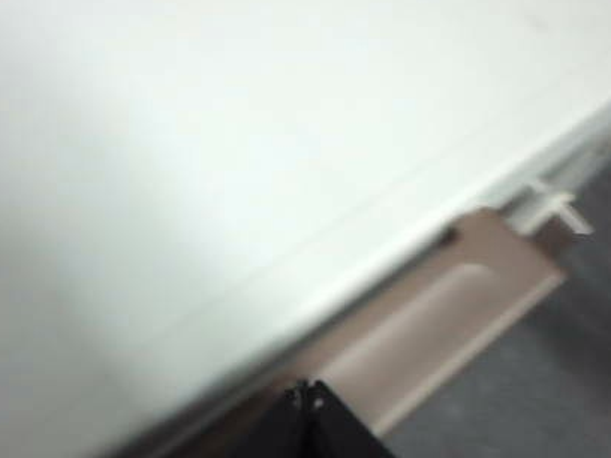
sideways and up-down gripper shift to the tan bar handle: right 3.2 centimeters; up 0.8 centimeters
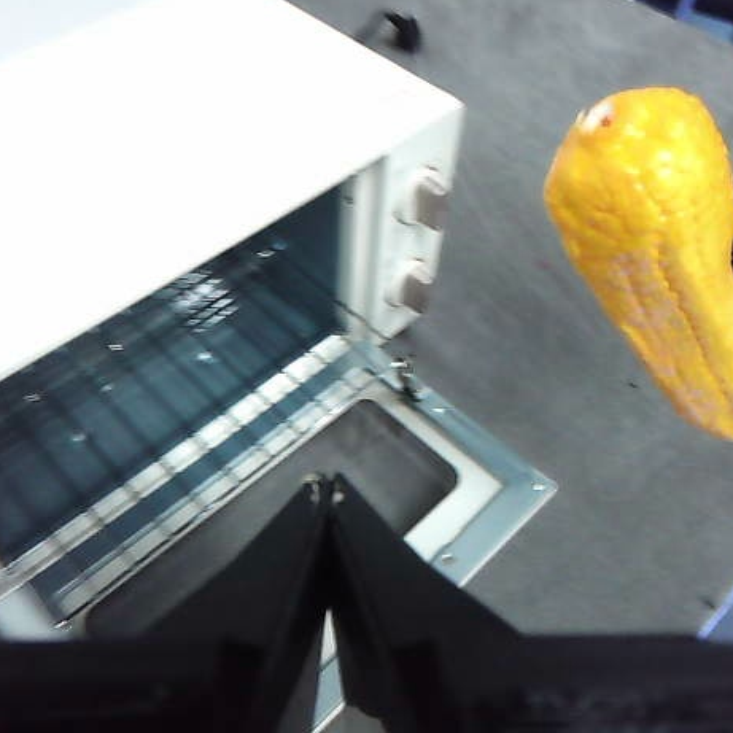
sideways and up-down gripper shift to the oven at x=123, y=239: left 9.6 centimeters; up 0.3 centimeters
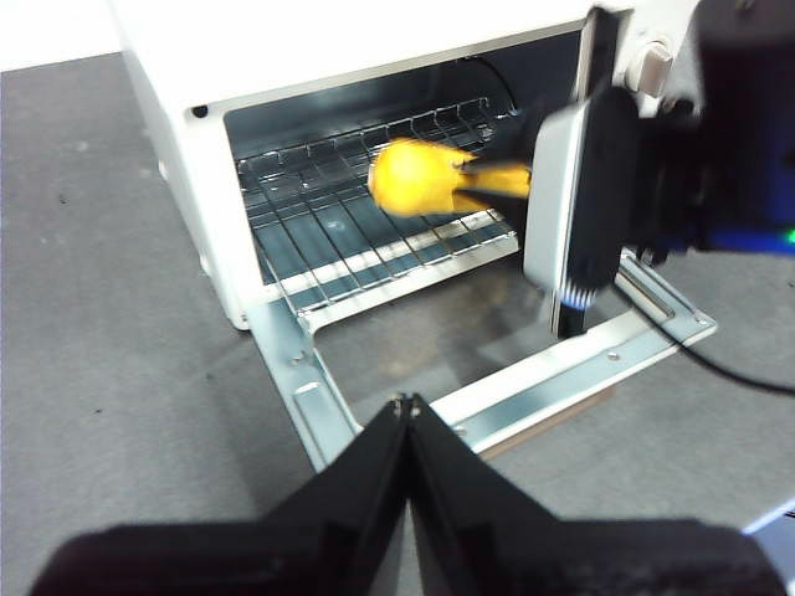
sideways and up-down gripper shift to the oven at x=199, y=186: left 11.0 centimeters; up 2.2 centimeters
